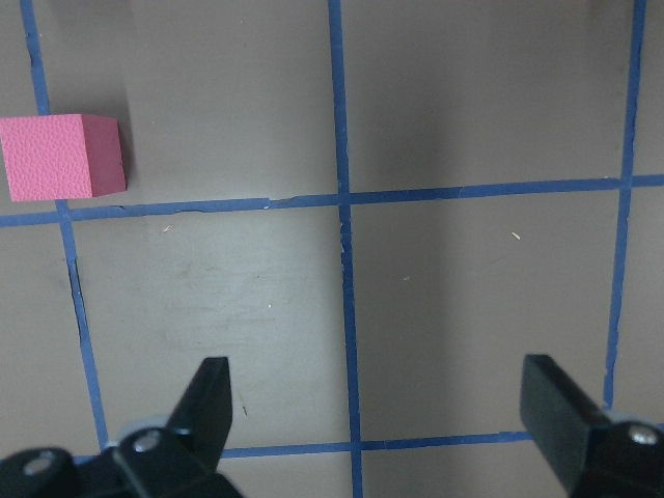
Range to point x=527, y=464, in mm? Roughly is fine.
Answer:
474 mm
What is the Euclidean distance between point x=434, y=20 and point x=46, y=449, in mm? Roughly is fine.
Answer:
383 mm
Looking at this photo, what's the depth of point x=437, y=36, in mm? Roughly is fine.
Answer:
384 mm
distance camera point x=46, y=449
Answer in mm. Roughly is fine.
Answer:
97 mm
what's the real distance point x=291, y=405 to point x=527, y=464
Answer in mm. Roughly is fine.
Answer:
239 mm
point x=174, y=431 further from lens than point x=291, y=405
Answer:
no
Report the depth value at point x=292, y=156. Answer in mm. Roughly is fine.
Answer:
404 mm
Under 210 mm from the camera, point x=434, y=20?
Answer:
no
